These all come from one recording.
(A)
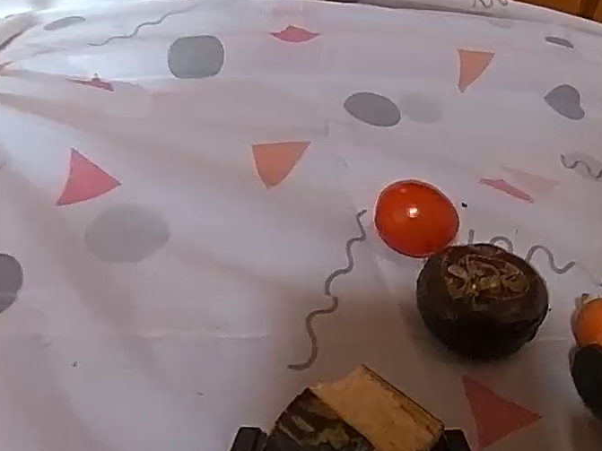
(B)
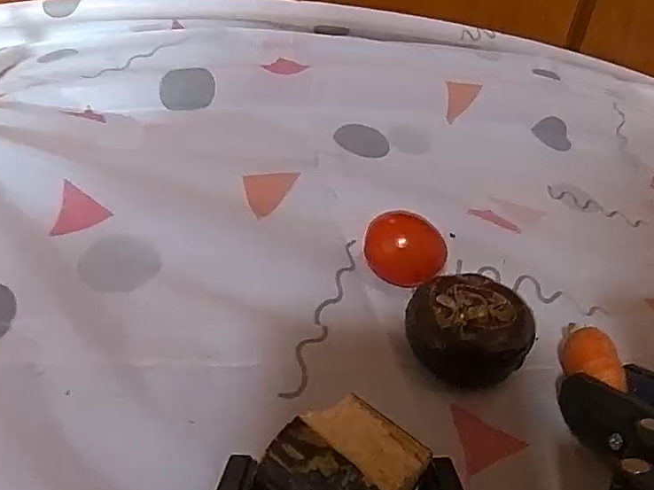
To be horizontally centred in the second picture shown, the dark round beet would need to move left.
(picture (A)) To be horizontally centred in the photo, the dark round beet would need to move left.
